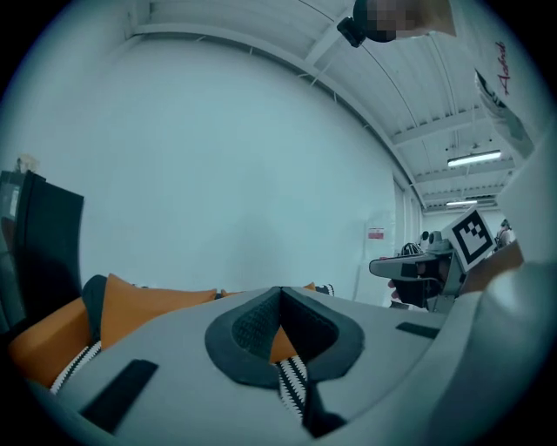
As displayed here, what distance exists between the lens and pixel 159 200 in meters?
0.509

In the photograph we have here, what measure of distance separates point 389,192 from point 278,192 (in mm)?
2021

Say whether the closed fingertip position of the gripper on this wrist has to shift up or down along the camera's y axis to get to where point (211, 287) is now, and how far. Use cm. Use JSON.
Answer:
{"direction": "down", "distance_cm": 28.8}

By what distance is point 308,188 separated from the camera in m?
0.935

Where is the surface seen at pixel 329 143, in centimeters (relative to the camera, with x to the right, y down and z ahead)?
(46.4, -75.6, 109.6)

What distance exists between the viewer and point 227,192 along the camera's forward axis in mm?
675

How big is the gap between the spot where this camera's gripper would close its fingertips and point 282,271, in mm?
736

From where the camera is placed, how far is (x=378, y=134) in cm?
164.8

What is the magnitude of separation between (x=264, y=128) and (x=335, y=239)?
1.003 metres

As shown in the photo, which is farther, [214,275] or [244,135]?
[244,135]

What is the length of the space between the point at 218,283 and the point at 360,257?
4.279 ft

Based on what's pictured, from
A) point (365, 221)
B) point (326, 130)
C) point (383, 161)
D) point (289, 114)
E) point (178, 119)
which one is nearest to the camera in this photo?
point (178, 119)

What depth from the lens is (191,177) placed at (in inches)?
23.06

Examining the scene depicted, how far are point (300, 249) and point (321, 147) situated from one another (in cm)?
88.7

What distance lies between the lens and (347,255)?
3.640 ft

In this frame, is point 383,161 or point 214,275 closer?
point 214,275

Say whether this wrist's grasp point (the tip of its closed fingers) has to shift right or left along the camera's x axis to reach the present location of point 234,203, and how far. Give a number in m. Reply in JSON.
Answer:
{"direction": "left", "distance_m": 0.258}

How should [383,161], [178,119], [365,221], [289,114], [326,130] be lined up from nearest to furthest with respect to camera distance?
[178,119] < [289,114] < [326,130] < [365,221] < [383,161]

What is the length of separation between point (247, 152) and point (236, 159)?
0.292 feet

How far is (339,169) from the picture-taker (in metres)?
1.131

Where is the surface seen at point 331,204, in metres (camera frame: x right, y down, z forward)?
(0.417, -0.154, 1.038)

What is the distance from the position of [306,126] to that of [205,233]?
1.134m

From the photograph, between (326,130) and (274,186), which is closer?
(274,186)

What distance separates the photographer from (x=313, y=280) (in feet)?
2.994

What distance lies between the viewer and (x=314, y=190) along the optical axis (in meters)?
0.961

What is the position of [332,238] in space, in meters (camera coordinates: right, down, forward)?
(0.426, 0.125, 1.026)

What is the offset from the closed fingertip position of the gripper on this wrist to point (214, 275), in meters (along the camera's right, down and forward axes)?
(-0.352, 0.222, 0.508)
